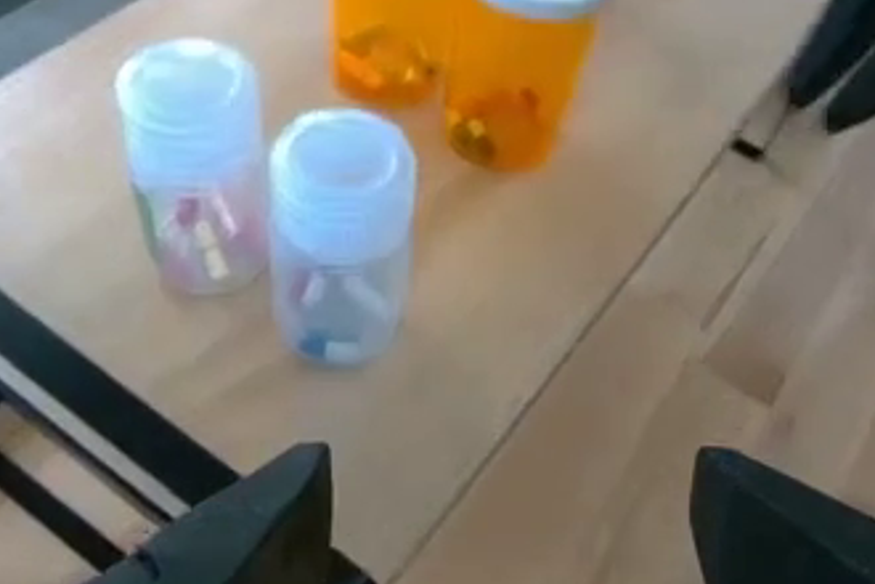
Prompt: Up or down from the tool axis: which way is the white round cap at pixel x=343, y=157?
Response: Up

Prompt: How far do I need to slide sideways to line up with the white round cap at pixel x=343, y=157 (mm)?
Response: Left: 35 mm

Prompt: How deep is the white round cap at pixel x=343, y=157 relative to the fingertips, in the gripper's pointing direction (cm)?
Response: About 10.3 cm

